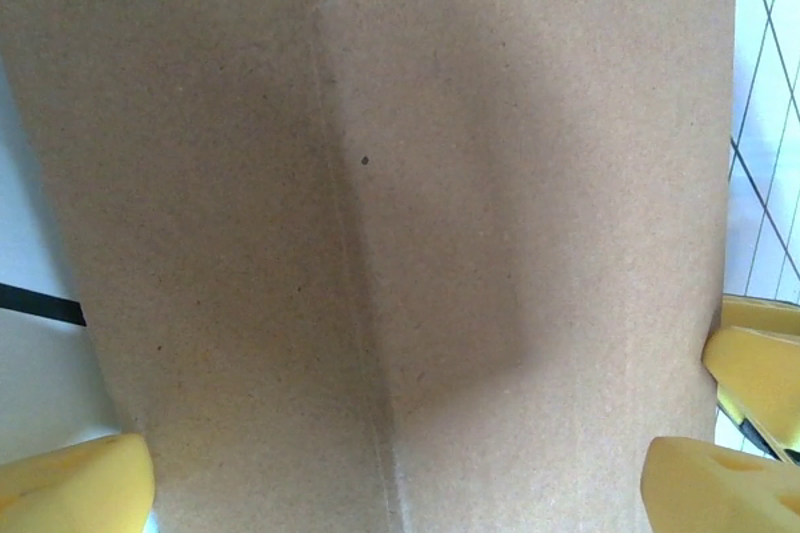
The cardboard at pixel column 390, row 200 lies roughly 0.05 m from the fingertips.
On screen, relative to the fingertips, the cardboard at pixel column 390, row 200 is higher.
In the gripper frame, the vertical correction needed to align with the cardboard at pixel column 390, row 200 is 0.05 m up.
